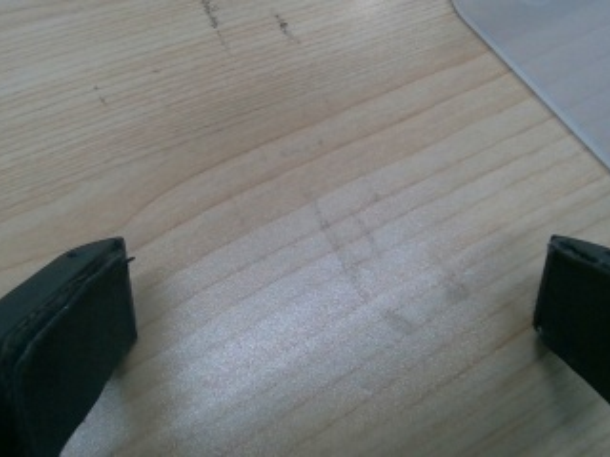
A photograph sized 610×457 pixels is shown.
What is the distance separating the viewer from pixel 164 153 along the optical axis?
0.12m

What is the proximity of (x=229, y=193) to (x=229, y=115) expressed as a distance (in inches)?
1.05

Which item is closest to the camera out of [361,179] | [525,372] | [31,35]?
[525,372]

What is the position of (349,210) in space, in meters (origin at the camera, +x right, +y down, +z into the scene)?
(0.012, -0.005, 0.109)

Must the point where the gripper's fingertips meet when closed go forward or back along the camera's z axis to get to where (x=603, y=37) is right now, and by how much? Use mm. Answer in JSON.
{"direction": "forward", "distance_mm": 25}

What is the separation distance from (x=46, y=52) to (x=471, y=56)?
138 millimetres

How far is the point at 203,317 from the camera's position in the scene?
3.81 inches

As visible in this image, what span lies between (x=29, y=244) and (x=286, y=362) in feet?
0.24

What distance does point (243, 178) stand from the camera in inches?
4.44

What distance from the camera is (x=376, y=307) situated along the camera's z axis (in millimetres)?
99

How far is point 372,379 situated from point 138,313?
0.06m

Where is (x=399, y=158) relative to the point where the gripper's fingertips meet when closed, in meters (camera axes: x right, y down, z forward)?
(0.021, -0.027, 0.003)

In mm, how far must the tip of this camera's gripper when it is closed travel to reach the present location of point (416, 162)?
36

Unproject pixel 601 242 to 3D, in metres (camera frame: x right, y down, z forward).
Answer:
(0.075, 0.004, 0.107)

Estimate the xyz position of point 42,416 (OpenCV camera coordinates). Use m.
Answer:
(-0.038, 0.027, 0.058)

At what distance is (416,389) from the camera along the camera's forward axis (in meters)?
0.09

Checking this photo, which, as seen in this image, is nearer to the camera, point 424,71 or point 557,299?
point 557,299

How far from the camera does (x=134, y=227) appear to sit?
4.17 inches

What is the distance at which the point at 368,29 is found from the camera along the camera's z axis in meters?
0.14

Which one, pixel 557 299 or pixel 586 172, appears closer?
pixel 557 299

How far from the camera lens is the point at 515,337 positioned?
96 mm

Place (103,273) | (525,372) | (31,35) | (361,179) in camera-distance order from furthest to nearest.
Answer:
(31,35) > (361,179) > (525,372) > (103,273)

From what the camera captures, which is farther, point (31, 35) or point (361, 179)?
point (31, 35)

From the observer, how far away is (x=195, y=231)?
0.11 meters

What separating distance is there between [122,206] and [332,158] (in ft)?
0.19

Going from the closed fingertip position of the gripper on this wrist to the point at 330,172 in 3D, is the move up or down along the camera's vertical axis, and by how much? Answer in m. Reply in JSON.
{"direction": "up", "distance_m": 0.023}

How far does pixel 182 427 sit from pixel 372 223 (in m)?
0.07
